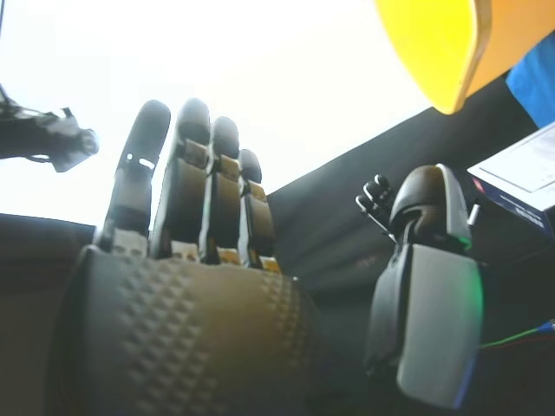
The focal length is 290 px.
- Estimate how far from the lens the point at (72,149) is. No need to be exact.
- 21 centimeters
